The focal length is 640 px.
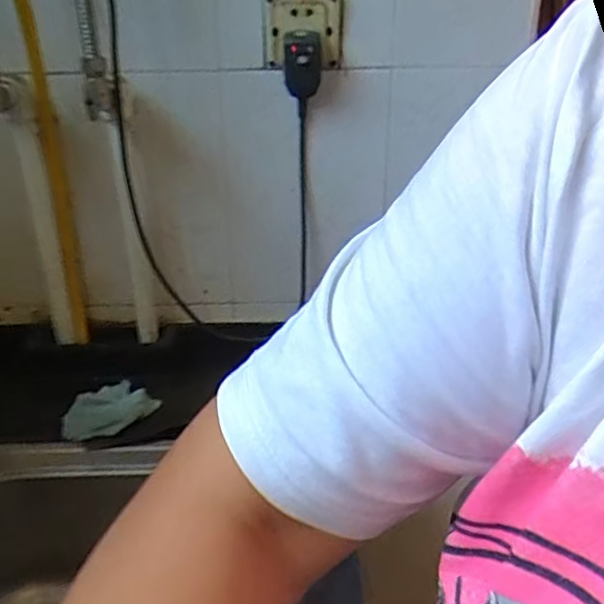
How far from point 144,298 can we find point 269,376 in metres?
0.612

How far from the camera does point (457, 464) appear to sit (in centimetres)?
24.8

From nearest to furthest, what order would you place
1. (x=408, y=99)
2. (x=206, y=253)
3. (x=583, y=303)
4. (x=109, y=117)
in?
(x=583, y=303), (x=109, y=117), (x=408, y=99), (x=206, y=253)

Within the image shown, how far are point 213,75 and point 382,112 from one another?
7.96 inches

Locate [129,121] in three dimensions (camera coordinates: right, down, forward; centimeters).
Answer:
(-19.4, -20.3, 71.5)

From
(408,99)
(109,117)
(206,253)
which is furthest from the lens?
(206,253)

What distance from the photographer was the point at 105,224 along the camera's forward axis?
2.663 ft

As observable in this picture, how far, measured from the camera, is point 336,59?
71.6cm

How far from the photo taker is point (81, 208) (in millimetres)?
783

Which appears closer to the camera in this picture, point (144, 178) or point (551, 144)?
point (551, 144)

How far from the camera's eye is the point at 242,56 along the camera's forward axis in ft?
2.481

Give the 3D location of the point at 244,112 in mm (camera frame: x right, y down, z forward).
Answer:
(-65, -215, 721)

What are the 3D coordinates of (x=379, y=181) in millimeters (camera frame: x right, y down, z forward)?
(97, -150, 790)

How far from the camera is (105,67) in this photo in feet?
2.144

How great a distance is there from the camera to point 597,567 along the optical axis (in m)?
0.190

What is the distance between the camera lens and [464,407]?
230 millimetres

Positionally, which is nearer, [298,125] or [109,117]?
[109,117]

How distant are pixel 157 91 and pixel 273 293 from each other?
29.9 centimetres

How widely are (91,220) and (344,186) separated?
0.319m

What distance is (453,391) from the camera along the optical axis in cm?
22.6

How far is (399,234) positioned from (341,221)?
0.561 meters

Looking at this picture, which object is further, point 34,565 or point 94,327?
point 94,327

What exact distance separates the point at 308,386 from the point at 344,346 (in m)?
0.021
